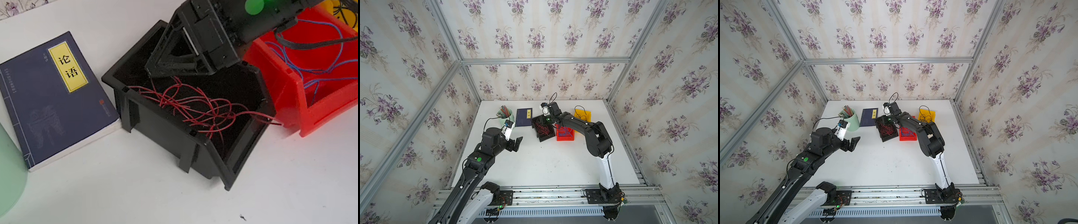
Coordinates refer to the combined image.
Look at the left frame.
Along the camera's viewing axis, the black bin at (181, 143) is 33 centimetres out.
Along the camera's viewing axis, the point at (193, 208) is 35 centimetres out.
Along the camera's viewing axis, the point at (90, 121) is 38 centimetres out.
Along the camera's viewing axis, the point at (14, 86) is 41 centimetres out.
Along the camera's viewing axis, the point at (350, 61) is 41 centimetres out.
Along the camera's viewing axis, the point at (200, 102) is 42 centimetres out.
